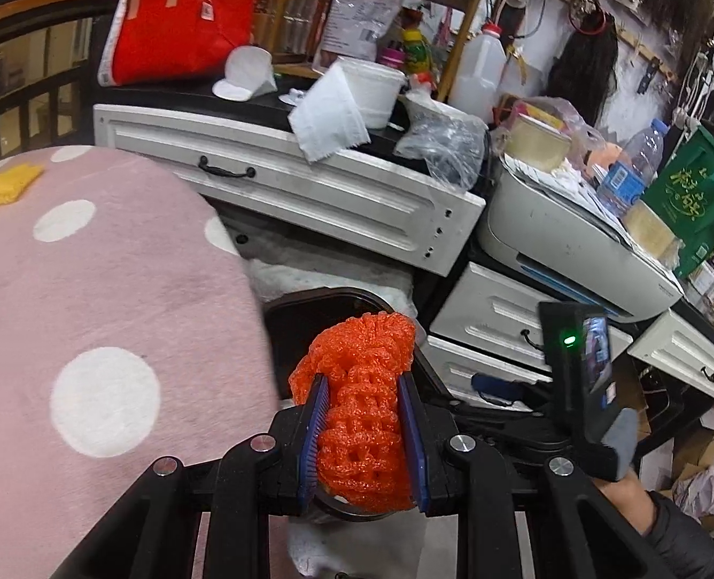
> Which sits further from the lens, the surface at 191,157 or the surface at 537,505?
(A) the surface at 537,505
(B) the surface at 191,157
B
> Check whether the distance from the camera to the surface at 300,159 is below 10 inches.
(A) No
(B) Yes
A
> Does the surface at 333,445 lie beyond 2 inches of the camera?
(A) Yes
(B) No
A
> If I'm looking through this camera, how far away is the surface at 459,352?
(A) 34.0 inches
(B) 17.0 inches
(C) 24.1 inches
C
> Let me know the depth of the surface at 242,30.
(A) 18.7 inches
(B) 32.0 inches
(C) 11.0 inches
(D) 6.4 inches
A
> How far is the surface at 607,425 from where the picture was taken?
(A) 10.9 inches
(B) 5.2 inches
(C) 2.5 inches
B
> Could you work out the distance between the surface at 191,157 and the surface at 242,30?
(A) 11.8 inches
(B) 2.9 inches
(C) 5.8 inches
A
